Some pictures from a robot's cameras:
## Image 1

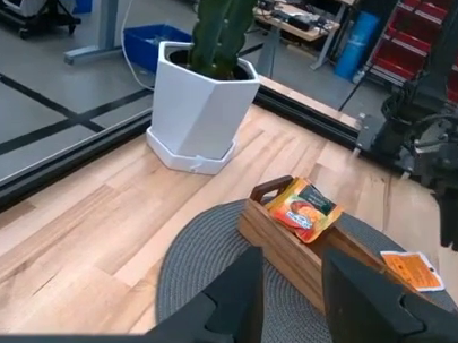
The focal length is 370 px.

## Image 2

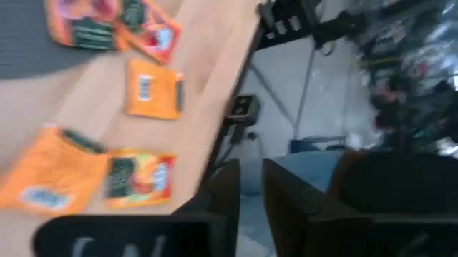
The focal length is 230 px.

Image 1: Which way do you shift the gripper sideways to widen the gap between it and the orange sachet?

Left.

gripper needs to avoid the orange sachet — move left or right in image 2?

Right.

